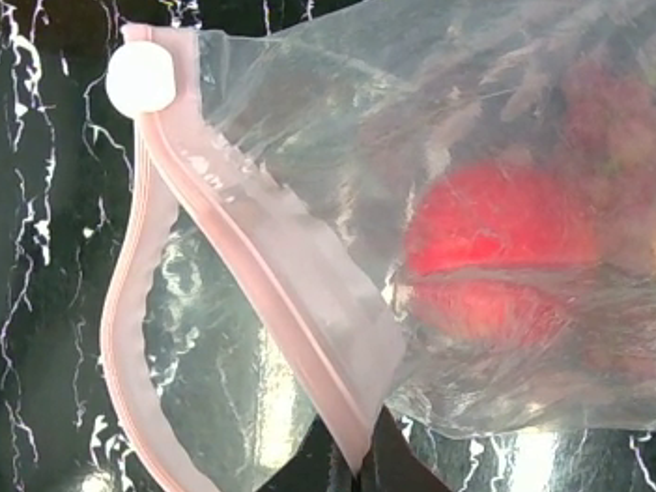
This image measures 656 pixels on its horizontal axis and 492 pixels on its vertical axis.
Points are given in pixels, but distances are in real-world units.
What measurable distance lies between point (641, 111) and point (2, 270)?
1.234ft

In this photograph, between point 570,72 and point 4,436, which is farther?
point 4,436

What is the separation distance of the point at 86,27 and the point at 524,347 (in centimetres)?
30.0

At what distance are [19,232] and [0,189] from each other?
0.028m

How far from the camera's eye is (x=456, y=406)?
0.377 metres

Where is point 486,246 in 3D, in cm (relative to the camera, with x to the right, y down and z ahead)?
(7.8, 0.0, 35.8)

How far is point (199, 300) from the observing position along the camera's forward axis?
0.425 metres

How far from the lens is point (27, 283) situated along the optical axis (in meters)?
0.458

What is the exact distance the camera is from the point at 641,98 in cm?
34.2

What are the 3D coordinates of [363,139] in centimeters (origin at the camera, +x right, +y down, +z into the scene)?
(1.9, -5.5, 38.7)

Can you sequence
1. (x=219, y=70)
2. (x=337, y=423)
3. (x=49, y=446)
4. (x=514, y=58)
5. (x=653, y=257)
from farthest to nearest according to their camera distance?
(x=49, y=446) > (x=219, y=70) > (x=514, y=58) > (x=653, y=257) > (x=337, y=423)

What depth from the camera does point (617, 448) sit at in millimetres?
363

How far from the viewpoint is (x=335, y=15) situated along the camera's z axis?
39.1 cm

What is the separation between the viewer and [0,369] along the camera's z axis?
0.469 metres

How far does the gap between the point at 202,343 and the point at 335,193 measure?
0.393ft

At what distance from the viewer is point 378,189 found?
0.382m

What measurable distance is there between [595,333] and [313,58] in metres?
0.202

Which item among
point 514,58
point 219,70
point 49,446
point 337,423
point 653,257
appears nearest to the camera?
point 337,423

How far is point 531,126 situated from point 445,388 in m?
0.138

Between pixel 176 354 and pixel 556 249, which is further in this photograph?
pixel 176 354

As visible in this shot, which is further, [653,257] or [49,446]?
[49,446]

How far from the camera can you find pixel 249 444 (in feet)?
1.386

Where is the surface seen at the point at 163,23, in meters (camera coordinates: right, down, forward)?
(-0.090, -0.121, 0.418)
